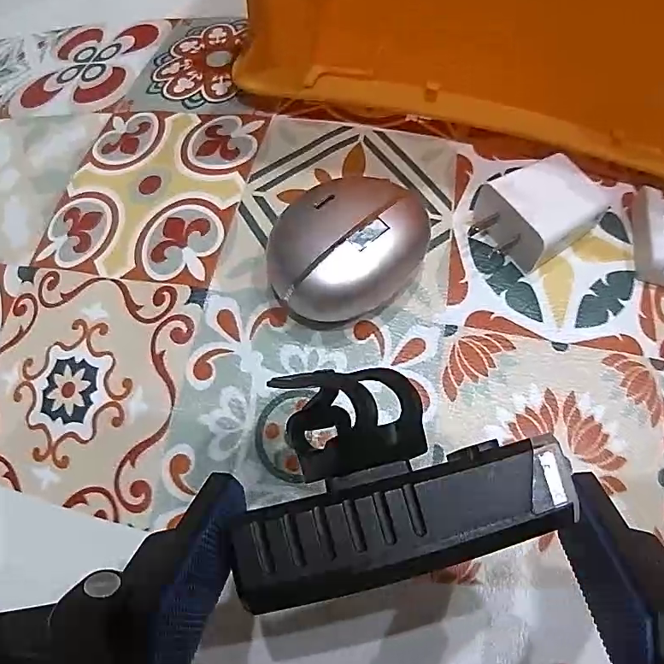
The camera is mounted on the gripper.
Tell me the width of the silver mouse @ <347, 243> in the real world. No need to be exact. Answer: About 60 millimetres.
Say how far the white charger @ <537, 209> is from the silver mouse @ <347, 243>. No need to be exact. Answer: About 78 millimetres.
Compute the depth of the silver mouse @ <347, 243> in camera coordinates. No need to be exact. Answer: About 172 millimetres.
